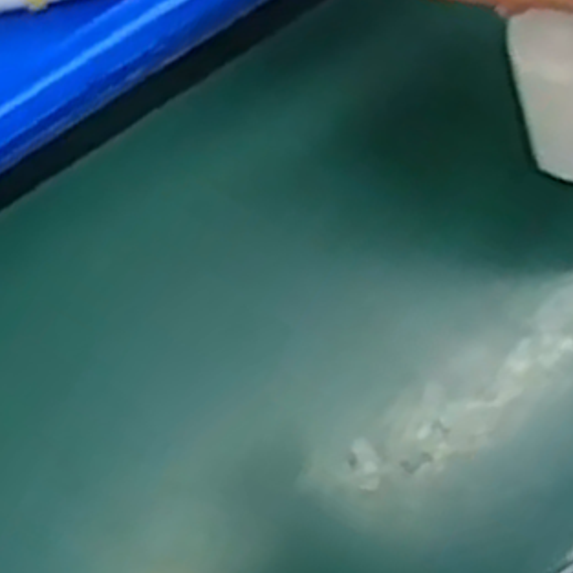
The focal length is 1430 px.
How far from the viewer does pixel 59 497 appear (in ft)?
1.487

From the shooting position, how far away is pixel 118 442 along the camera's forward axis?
45.3cm

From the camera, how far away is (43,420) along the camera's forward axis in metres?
0.442

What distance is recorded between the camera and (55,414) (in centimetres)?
44.3

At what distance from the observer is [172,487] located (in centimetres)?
46.2

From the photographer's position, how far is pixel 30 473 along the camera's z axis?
445 mm

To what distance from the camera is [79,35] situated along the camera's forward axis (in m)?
0.335
